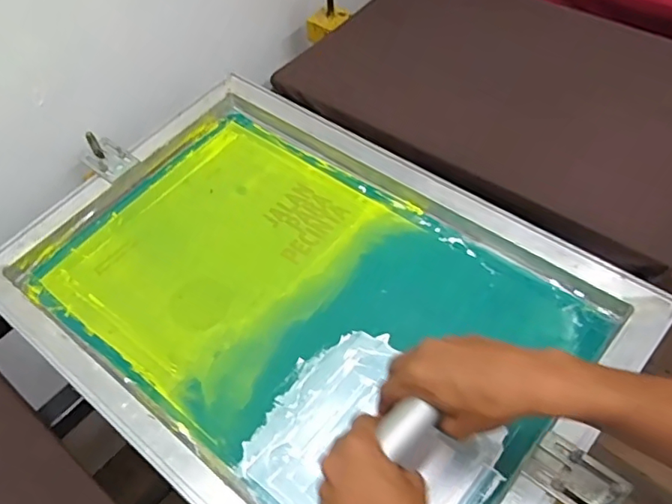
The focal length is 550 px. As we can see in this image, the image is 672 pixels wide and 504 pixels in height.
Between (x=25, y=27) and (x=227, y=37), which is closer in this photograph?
(x=25, y=27)

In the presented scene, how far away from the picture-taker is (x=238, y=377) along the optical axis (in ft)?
1.893

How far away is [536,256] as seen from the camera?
2.062 ft

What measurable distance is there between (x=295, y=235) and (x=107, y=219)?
0.258m

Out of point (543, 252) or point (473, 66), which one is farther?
point (473, 66)

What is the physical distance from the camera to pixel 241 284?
0.655 m

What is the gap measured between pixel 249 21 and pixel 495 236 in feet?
2.061

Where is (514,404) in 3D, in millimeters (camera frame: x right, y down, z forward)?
(120, 105, 371)

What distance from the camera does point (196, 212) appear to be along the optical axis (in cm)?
72.7

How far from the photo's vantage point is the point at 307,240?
2.262 feet

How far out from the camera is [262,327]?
0.615m

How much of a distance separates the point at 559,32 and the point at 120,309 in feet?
2.595

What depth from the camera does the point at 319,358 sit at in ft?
1.932

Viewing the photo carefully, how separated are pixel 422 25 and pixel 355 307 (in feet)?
1.917

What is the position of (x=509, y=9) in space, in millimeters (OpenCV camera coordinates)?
(277, -384, 976)

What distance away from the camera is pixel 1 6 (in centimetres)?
76.3

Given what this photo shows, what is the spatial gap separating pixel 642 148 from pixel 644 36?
0.650 feet

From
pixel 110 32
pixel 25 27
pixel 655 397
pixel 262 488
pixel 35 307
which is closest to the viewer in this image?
pixel 655 397

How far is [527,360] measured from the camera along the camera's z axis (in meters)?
0.386

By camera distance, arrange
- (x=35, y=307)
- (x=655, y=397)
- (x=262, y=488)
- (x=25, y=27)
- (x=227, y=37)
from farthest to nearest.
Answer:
1. (x=227, y=37)
2. (x=25, y=27)
3. (x=35, y=307)
4. (x=262, y=488)
5. (x=655, y=397)

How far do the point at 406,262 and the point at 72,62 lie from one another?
0.592 metres

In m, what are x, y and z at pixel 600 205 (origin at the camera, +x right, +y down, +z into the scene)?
(0.373, -0.059, 0.823)

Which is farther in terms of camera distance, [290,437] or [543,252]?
[543,252]
